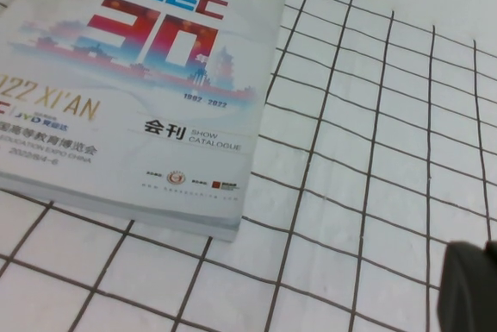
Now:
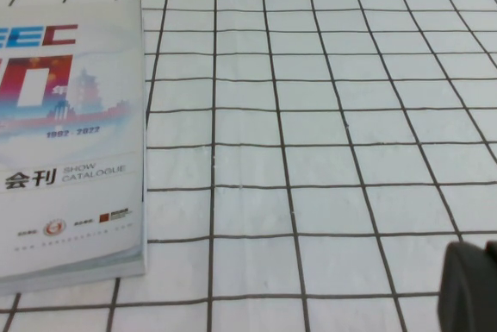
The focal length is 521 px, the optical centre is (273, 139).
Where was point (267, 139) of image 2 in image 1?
[357, 164]
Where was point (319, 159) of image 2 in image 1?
[397, 198]
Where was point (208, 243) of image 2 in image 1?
[287, 236]
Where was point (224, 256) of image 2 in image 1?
[297, 252]
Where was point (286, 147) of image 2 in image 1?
[371, 176]
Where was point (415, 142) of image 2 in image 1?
[485, 215]
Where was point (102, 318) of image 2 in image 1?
[192, 266]
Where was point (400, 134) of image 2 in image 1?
[474, 202]
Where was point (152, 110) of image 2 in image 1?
[268, 102]
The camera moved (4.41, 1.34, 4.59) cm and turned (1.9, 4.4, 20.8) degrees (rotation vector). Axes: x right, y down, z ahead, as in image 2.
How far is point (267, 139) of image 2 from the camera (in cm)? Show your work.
Same point in image 1: (357, 164)
Lens distortion: small
Corrected for the turn = (357, 164) rotated by (-1.9, -4.4, -20.8) degrees = (324, 157)
Shift in x = 324 - 267 = 57 px
Pixels from centre = 324 - 273 = 51 px
Depth = (focal length · move right - pixels from centre · move ahead) / shift = (521 · 4.41 - 51 · 4.59) / 57 = (2297.61 - 234.09) / 57 = 2063.52 / 57 = 36.2 cm
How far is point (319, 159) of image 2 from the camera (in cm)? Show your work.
Same point in image 1: (397, 198)
Lens distortion: small
Corrected for the turn = (397, 198) rotated by (-1.9, -4.4, -20.8) degrees = (372, 174)
Shift in x = 372 - 319 = 53 px
Pixels from centre = 372 - 273 = 99 px
Depth = (focal length · move right - pixels from centre · move ahead) / shift = (521 · 4.41 - 99 · 4.59) / 53 = (2297.61 - 454.41) / 53 = 1843.2 / 53 = 34.8 cm
